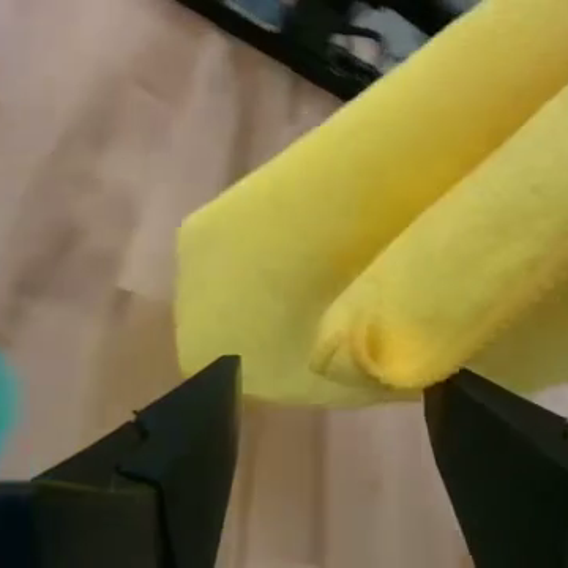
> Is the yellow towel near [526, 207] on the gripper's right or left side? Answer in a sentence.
With the gripper as reference, the yellow towel sits to the right.
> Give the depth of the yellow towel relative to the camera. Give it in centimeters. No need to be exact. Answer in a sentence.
From the viewpoint of this photo, the yellow towel is 8 cm away.
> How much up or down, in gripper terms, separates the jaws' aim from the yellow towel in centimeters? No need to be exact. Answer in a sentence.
The vertical component of the yellow towel's offset from the gripper axis, in the wrist image, is 4 cm up.
